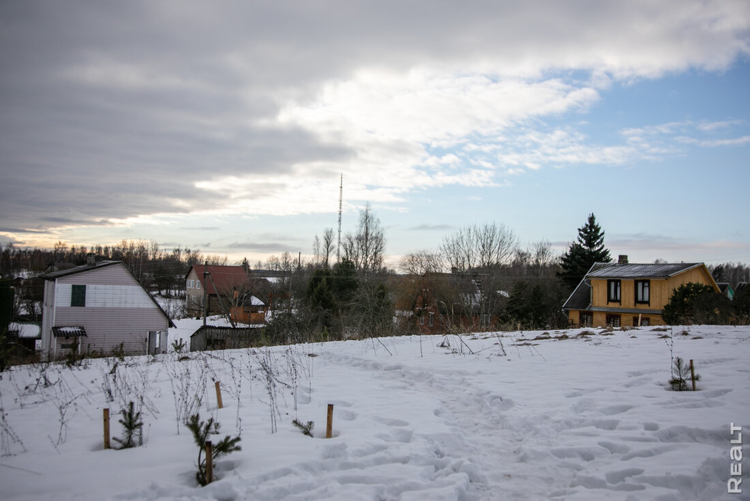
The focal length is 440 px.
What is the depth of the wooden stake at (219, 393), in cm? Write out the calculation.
Edges: (216, 380), (220, 408)
Actual size: about 36.6 cm
Size in the image = sqrt((220 - 216)^2 + (408 - 380)^2) = 28 px
Distance from the camera = focal length * actual size / size in the image = 440 * 36.6 / 28 = 575.1 cm
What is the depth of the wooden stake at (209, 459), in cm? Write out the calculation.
Edges: (208, 440), (209, 483)
Actual size: about 34.8 cm
Size in the image = sqrt((209 - 208)^2 + (483 - 440)^2) = 43 px
Distance from the camera = focal length * actual size / size in the image = 440 * 34.8 / 43 = 356.1 cm
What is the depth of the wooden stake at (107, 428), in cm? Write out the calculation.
Edges: (106, 407), (107, 449)
Actual size: about 40.2 cm
Size in the image = sqrt((107 - 106)^2 + (449 - 407)^2) = 42 px
Distance from the camera = focal length * actual size / size in the image = 440 * 40.2 / 42 = 421.1 cm
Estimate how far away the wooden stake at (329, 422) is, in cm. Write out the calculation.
Edges: (330, 403), (328, 438)
Actual size: about 36.9 cm
Size in the image = sqrt((330 - 328)^2 + (438 - 403)^2) = 35 px
Distance from the camera = focal length * actual size / size in the image = 440 * 36.9 / 35 = 463.9 cm
